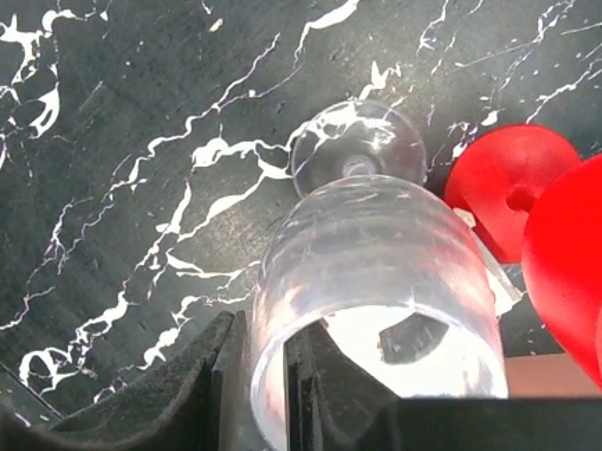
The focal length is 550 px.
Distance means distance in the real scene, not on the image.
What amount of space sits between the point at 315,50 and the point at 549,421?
0.266 m

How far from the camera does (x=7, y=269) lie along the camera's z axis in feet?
1.013

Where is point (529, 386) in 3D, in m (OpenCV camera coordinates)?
(0.121, 0.085, 0.286)

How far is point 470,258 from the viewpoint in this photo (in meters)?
0.138

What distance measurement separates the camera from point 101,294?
31.1 centimetres

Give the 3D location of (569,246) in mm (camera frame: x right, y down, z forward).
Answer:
(77, 6, 156)

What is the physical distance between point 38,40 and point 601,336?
0.283 m

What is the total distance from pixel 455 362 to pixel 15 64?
266mm

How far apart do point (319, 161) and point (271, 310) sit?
170 mm

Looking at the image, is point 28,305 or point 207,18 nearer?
point 207,18

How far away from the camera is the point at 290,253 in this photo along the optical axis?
143mm

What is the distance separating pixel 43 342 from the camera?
0.319 m

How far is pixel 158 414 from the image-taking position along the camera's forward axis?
2.87 inches

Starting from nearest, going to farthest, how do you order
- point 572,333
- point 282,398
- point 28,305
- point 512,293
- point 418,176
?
point 282,398, point 572,333, point 512,293, point 418,176, point 28,305

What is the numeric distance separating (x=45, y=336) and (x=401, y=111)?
0.241m

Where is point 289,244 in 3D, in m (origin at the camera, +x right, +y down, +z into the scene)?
(-0.003, 0.005, 0.147)

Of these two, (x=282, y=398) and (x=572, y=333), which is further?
(x=572, y=333)

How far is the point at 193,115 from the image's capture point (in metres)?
0.288

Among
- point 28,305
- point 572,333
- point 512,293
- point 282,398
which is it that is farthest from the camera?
point 28,305

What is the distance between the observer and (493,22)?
276mm

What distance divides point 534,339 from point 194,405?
0.920ft

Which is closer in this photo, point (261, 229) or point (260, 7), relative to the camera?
point (260, 7)

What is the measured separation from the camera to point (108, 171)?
295 millimetres
